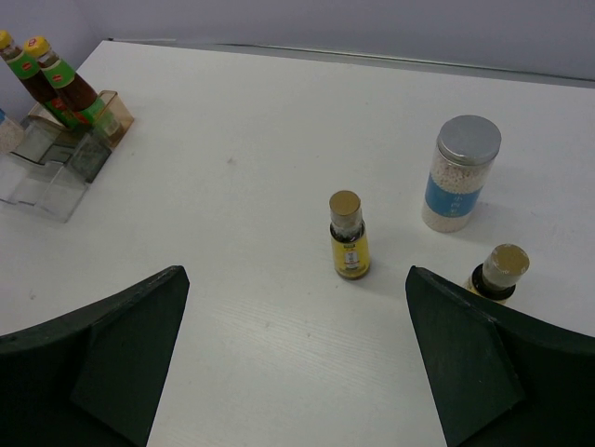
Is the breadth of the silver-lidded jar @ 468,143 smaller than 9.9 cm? yes
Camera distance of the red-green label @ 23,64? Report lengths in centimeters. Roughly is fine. 55 cm
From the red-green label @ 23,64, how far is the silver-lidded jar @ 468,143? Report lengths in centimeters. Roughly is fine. 63 cm
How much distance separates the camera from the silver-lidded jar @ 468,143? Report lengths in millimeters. 351 mm
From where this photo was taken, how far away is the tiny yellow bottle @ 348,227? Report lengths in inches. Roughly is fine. 14 in
